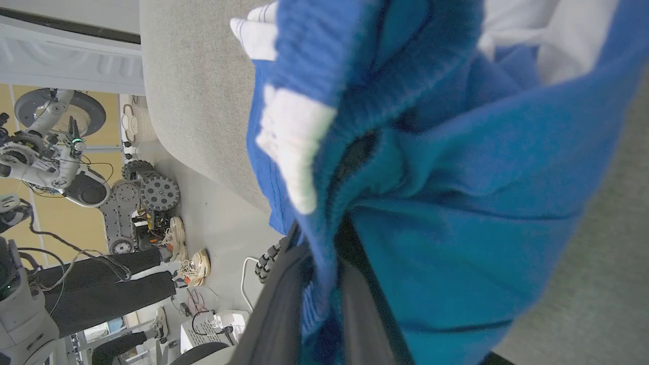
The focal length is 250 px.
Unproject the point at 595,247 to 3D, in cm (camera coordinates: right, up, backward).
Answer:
(10.8, -2.7, -9.4)

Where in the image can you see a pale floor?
(218, 213)

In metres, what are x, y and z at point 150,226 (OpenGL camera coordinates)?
(-1.147, -0.310, -1.647)

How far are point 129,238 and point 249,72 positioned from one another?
6.142ft

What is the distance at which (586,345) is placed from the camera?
104mm

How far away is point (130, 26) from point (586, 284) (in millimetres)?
1341

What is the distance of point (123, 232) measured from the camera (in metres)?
1.563

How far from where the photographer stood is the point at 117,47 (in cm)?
94.1

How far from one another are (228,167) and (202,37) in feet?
0.452

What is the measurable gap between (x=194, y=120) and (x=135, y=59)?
1.053 meters

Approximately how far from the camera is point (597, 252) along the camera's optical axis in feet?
0.305

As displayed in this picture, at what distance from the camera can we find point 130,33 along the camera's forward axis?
944mm

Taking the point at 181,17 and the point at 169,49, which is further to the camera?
the point at 169,49

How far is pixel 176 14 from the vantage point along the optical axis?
286 millimetres

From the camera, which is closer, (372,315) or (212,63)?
(372,315)

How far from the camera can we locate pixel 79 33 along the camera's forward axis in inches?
33.22

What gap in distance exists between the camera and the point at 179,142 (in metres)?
0.399

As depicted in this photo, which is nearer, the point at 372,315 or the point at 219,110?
the point at 372,315
